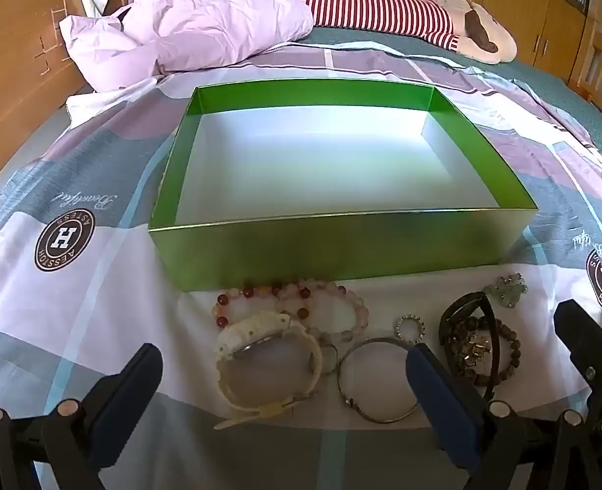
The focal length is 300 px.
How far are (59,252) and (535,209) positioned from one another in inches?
16.38

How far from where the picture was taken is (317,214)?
0.160 meters

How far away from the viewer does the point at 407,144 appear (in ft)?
1.092

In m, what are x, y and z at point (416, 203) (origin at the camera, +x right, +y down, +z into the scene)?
(0.110, -0.041, 0.271)

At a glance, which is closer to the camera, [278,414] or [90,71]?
[278,414]

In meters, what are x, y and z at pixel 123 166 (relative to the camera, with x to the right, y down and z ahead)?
(-0.205, -0.095, 0.301)

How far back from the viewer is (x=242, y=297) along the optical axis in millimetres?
207

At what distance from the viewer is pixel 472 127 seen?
9.58 inches

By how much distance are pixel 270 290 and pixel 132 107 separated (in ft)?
1.152

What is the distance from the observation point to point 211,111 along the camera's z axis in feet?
0.966

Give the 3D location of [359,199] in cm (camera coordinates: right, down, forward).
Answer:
(5.3, -4.1, 27.0)

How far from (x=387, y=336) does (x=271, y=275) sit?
89 mm

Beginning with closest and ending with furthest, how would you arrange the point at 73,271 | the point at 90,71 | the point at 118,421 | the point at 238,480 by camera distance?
1. the point at 118,421
2. the point at 238,480
3. the point at 73,271
4. the point at 90,71

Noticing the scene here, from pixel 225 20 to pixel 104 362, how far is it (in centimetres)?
59.5

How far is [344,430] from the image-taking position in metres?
0.154

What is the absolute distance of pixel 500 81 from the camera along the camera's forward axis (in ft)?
1.787

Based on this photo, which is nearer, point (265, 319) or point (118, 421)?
point (118, 421)

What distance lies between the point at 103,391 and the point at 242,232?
0.112 m

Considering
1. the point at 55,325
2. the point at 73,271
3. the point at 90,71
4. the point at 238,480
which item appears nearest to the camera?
the point at 238,480

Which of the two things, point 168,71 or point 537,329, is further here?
point 168,71

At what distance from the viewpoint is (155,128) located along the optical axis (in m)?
0.348

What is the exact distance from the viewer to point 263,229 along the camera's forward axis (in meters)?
0.162

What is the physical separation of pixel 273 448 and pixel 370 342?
0.092 m
